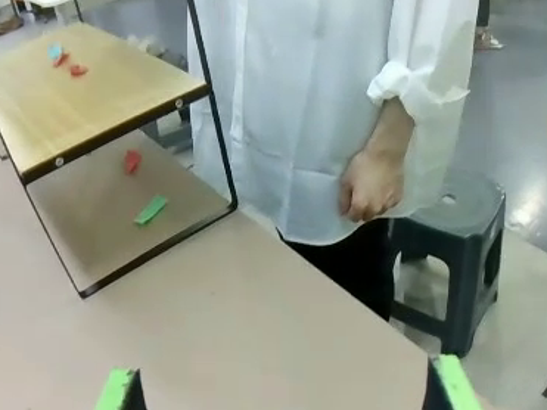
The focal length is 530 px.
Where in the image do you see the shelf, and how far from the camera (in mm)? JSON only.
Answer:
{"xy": [84, 90], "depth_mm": 555}

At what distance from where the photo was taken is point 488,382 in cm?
126.1

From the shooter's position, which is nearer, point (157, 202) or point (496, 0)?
point (157, 202)

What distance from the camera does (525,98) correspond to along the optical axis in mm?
2429

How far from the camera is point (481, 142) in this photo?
2.189 m

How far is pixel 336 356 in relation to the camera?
444 millimetres

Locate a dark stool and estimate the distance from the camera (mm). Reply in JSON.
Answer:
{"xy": [454, 247], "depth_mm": 1176}

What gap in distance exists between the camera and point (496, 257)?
1.381m

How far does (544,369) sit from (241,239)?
109.9cm

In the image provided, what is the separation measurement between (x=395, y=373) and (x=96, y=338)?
28.4 cm

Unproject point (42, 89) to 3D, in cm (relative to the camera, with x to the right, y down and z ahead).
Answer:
(-27.5, -14.0, 58.3)

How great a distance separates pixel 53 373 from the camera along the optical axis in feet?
1.501

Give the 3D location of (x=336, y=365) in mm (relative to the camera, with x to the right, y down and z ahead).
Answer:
(54, 136, 437)

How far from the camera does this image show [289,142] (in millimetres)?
778

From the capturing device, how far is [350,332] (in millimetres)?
462

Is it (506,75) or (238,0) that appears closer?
(238,0)

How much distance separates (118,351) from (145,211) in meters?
0.210

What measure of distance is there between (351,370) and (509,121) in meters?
2.192

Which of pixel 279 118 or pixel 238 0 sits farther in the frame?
pixel 279 118
